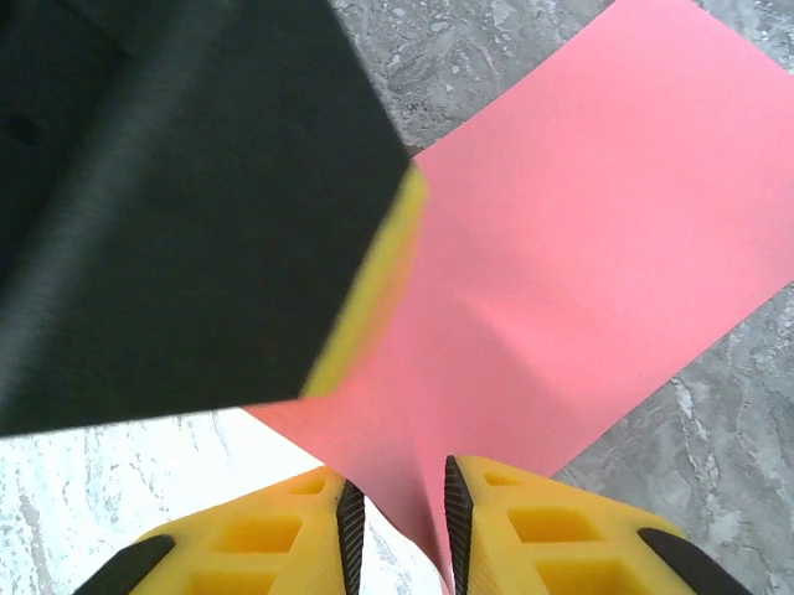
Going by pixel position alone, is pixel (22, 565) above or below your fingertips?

Pixel (22, 565) appears below the fingertips in the 2D image.

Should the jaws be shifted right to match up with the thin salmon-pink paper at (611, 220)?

Yes.

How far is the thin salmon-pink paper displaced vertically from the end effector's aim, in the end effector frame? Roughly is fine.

Move 33 millimetres up.

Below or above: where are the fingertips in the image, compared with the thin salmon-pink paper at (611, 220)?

The fingertips appear below the thin salmon-pink paper at (611, 220) in the image.

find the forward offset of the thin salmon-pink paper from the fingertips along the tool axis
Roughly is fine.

67 millimetres along the approach axis.

